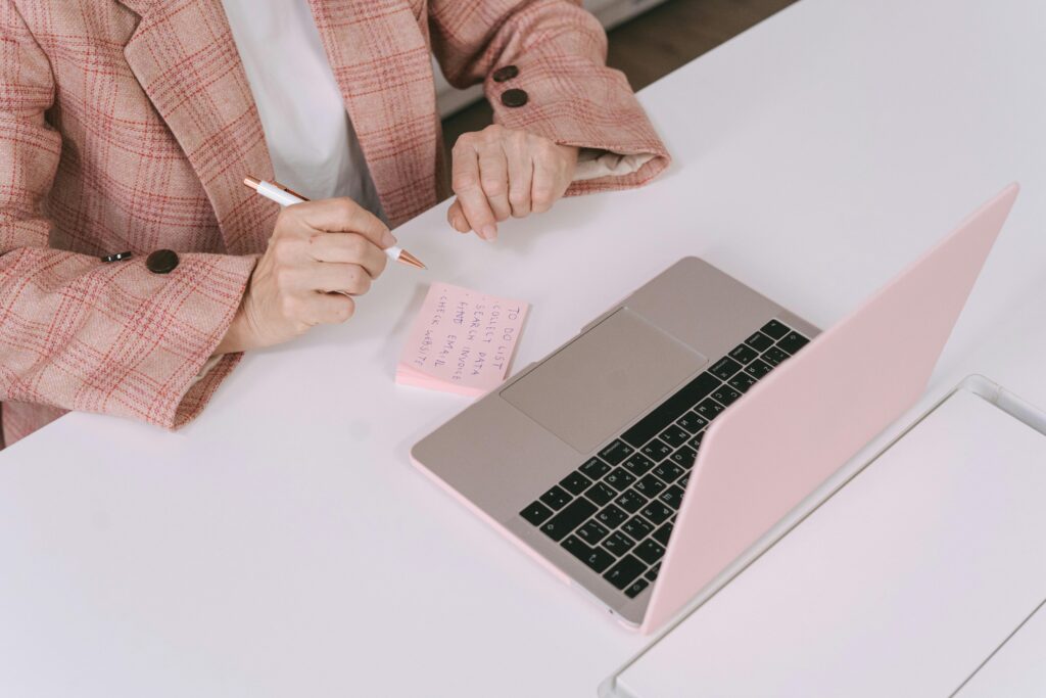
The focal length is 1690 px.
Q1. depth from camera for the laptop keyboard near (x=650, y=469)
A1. I'd say 43.5 inches.

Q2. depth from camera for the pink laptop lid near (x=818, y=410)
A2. I'd say 39.8 inches.

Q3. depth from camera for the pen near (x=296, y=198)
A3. I'd say 49.6 inches.

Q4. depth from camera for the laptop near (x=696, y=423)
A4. I'd say 44.7 inches.

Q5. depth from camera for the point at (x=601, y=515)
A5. I'd say 42.5 inches.

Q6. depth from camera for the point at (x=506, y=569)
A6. I'd say 42.3 inches.

